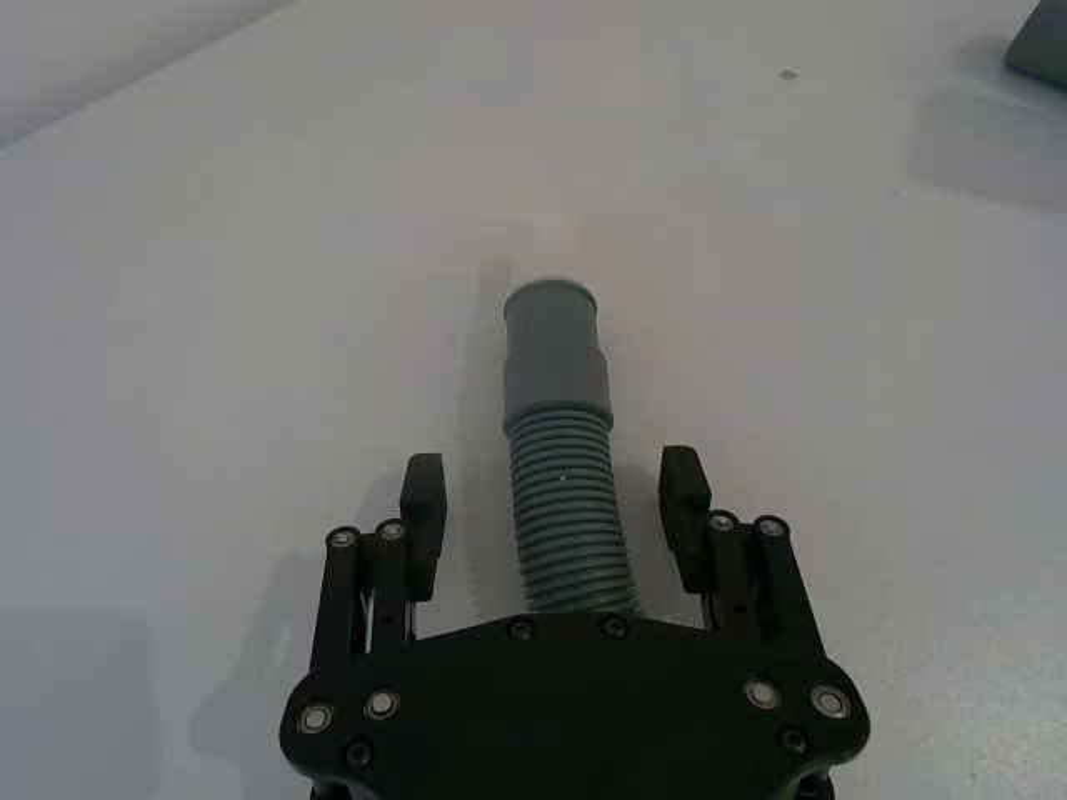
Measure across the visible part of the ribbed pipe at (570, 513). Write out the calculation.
True span ≈ 2.4 cm
Endpoints: (516, 523), (615, 506)
Span in the image = √((615 - 516)² + (523 - 506)²) = 100 px
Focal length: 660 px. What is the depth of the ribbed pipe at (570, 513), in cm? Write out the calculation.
Depth = focal length × true span / span in the image = 660 × 2.4 / 100 = 15.8 cm
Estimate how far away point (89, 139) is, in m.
0.260
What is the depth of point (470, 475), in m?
0.184
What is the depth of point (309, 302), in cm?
21.3
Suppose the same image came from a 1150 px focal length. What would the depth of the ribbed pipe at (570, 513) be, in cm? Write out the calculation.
Depth = focal length × true span / span in the image = 1150 × 2.4 / 100 = 27.6 cm
